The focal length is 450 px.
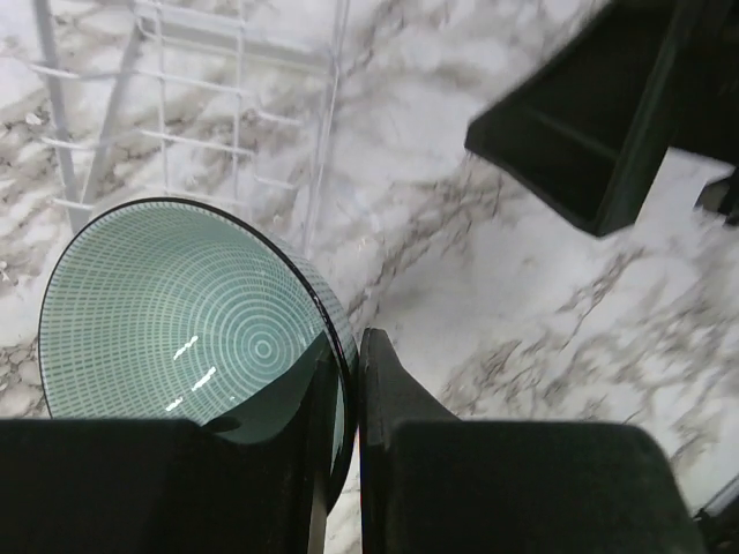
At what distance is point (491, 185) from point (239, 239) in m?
0.28

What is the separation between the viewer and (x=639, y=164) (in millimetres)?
122

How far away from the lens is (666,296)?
0.39m

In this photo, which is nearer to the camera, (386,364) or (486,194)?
(386,364)

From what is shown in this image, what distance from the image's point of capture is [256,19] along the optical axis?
0.37 m

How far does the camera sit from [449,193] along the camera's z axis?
0.37 meters

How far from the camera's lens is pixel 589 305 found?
382 millimetres

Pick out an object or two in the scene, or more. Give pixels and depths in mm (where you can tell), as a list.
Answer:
- pale teal bowl (186,311): 171 mm
- white wire dish rack (231,114)

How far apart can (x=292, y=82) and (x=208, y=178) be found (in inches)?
4.08

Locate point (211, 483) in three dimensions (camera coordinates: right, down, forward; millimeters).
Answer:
(-16, 20, 44)

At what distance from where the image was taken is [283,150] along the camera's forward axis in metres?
0.36

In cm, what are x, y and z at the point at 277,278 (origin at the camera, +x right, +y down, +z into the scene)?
(-3.3, -0.2, 15.7)

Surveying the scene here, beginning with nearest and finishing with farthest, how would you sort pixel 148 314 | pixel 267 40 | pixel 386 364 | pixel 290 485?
pixel 290 485 → pixel 386 364 → pixel 148 314 → pixel 267 40

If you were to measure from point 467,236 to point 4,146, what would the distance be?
0.36 metres

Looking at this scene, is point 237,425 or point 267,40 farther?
point 267,40

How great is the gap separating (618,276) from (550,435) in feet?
1.33

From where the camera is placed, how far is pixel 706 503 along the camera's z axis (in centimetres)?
38.1

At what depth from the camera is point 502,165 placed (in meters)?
0.17
